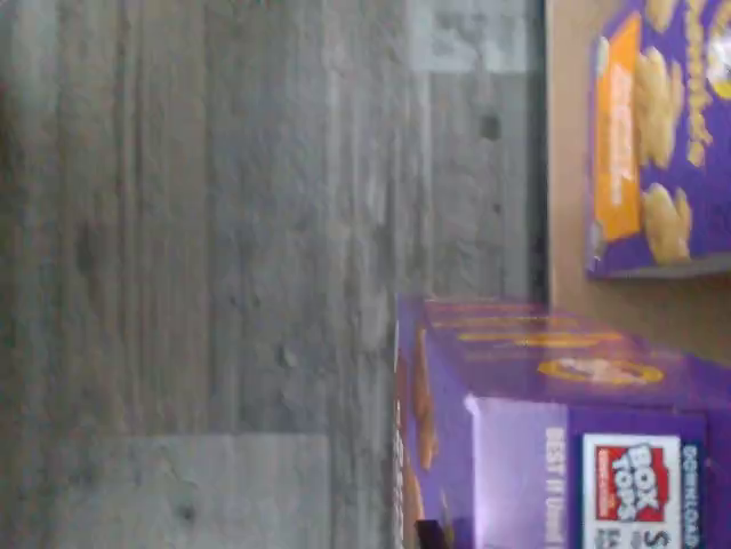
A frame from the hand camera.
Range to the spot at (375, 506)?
18.5 inches
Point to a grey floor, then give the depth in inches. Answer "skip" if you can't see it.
(206, 275), 18.7 inches
